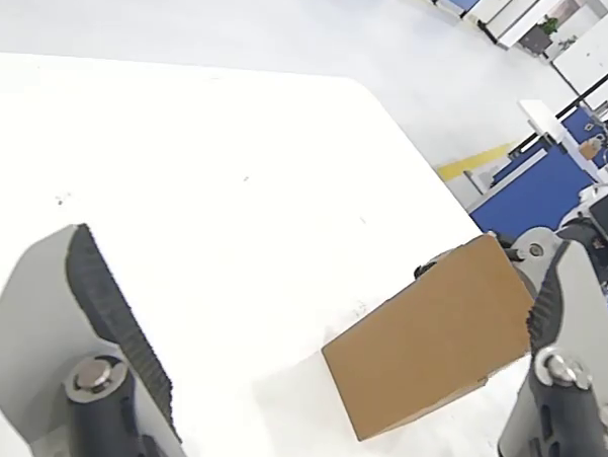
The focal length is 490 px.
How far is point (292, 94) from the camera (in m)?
0.630
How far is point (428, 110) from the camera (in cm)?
342.3
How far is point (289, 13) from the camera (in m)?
2.719
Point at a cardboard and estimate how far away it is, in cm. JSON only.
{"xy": [458, 322], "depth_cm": 33.1}
